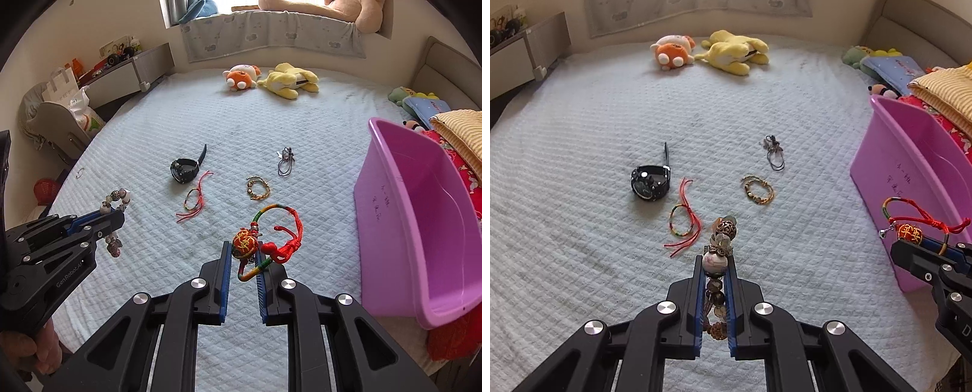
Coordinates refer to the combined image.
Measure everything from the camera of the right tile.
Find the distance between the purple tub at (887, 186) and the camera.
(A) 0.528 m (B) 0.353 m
B
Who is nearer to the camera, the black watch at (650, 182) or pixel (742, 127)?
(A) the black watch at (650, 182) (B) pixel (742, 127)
A
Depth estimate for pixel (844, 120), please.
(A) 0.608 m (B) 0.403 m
A
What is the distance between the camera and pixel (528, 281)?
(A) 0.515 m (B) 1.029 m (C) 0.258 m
C
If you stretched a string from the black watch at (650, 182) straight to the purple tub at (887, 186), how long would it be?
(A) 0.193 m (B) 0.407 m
B
